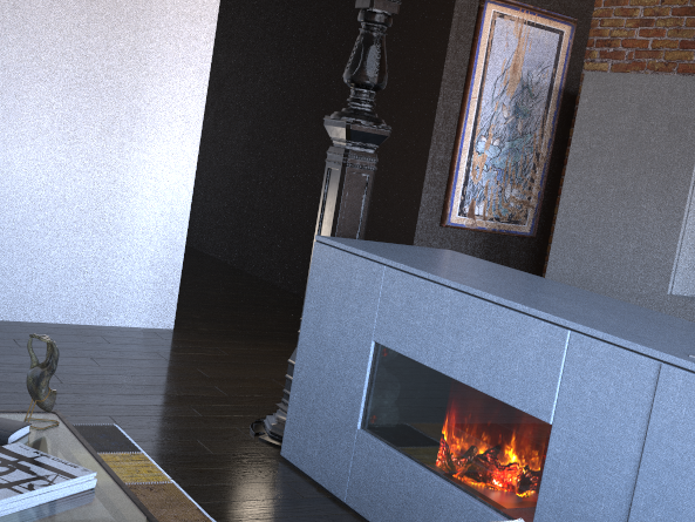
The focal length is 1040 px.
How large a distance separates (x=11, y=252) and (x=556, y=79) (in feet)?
11.8

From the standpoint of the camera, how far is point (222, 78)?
931cm

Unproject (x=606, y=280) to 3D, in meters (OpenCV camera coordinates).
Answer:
(1.42, 0.11, 5.64)

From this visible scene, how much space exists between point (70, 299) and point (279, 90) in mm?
3332

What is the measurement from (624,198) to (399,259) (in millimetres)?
2608

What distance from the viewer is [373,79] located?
3940 mm

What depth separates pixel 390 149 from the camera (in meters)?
6.87

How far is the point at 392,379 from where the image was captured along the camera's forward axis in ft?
10.8

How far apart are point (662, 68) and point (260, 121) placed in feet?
11.3

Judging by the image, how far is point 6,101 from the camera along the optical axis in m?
5.19

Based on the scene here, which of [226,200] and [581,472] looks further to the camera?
[226,200]

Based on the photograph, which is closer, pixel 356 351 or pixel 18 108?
pixel 356 351

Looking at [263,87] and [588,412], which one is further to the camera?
[263,87]

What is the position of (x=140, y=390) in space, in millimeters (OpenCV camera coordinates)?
(-887, 553, 4469)

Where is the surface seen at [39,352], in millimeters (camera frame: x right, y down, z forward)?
(-1418, 423, 4838)

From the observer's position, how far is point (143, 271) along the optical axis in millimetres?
5698

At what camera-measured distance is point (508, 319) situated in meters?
2.79

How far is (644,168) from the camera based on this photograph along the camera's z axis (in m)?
5.48

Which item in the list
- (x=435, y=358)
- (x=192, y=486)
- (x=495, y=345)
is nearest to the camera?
(x=495, y=345)

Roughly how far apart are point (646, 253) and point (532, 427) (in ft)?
9.72

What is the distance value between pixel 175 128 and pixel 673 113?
8.60ft

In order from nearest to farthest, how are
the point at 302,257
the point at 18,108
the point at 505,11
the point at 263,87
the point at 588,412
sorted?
the point at 588,412 < the point at 18,108 < the point at 505,11 < the point at 302,257 < the point at 263,87

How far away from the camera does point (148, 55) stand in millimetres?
5503
